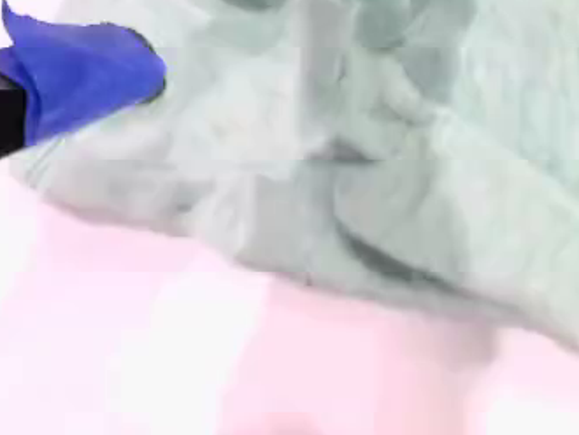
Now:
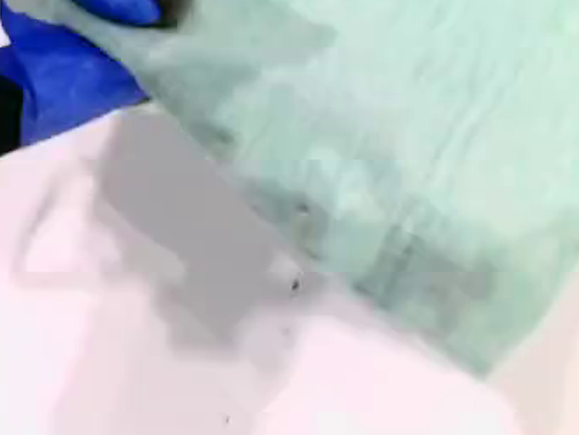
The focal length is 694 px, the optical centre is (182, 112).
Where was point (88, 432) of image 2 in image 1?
out of view
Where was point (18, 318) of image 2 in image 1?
out of view
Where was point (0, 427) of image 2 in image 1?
out of view
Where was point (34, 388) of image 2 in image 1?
out of view
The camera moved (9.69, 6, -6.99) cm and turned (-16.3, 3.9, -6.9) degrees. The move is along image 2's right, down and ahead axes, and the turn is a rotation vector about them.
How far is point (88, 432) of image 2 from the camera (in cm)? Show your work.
In image 1: out of view, so can't triangulate
Depth ≈ 15.2 cm
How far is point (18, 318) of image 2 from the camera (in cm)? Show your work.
In image 1: out of view, so can't triangulate
Depth ≈ 16.8 cm
